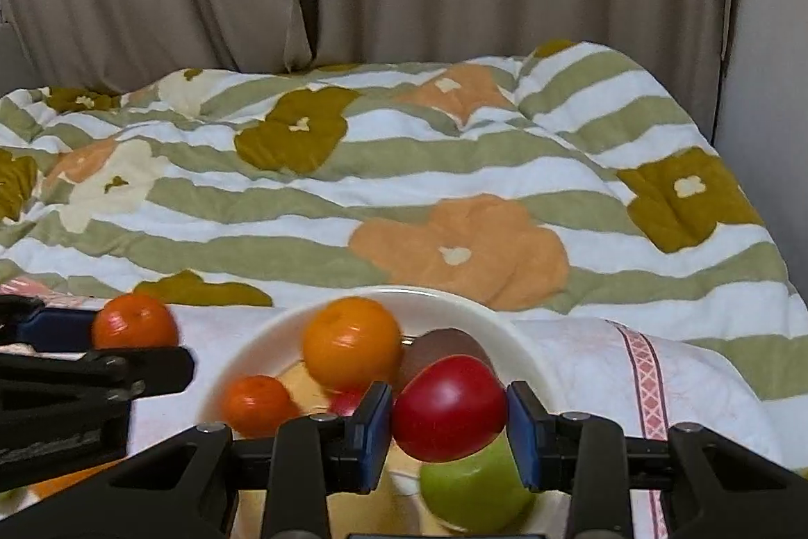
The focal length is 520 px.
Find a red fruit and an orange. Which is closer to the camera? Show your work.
Red fruit: pixel (450, 417), depth ≈ 13.2 cm
Orange: pixel (353, 342), depth ≈ 27.5 cm
Depths: 13.2 < 27.5
Closer to the camera: red fruit
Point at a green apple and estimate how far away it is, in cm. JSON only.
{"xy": [473, 487], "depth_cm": 20.6}
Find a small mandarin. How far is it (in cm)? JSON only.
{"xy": [258, 405], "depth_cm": 25.3}
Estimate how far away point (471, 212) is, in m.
0.726
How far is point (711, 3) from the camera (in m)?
1.000
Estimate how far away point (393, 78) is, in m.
1.137
